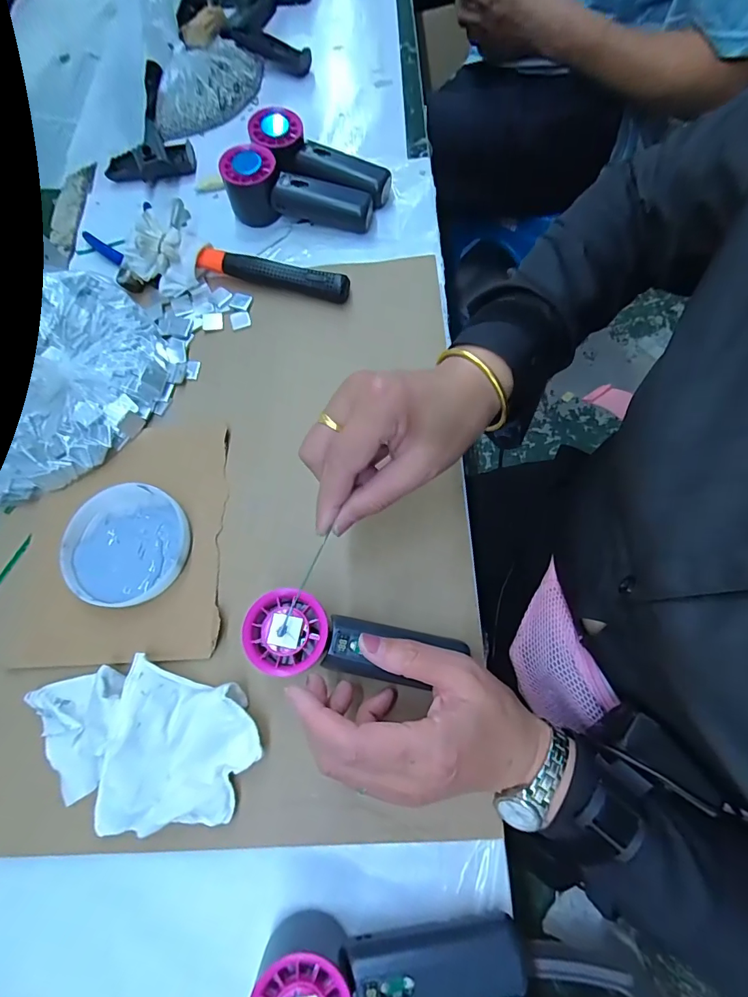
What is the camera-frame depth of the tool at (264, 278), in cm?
44.7
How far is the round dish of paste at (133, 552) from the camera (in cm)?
36.6
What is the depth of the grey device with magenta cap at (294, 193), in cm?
46.2
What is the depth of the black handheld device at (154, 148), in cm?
53.3
